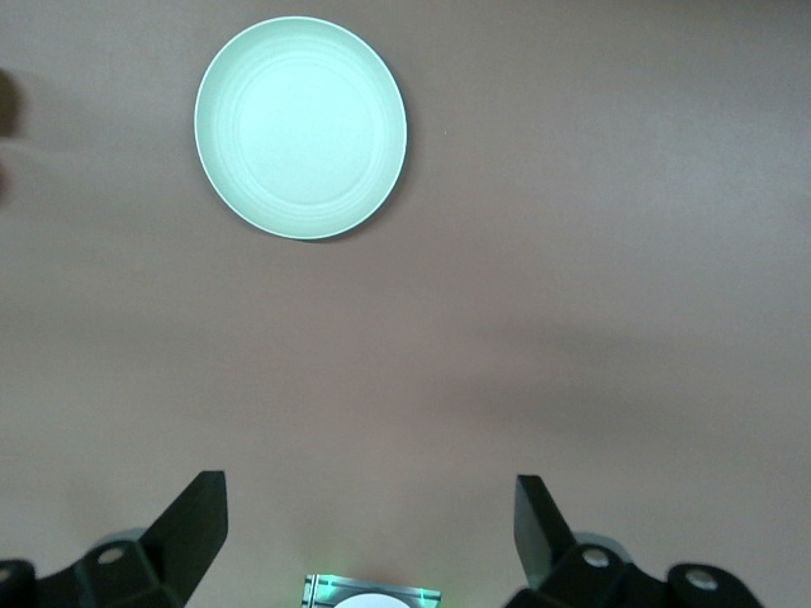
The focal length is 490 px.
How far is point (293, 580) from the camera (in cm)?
68.7
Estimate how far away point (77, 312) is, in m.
0.590
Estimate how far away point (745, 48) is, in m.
0.526
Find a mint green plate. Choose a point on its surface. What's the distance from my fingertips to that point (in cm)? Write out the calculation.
Where the fingertips would meet: at (376, 484), depth ≈ 16.4 cm
Mint green plate: at (299, 113), depth ≈ 53.6 cm
Forward = object depth - fingertip depth = 53.6 - 16.4 = 37.2 cm
Right of the fingertips ≈ -10.9 cm
Down from the fingertips ≈ -27.1 cm
Distance = √(forward² + right² + down²) = √(37.2² + (-10.9)² + (-27.1)²) = 47.3 cm
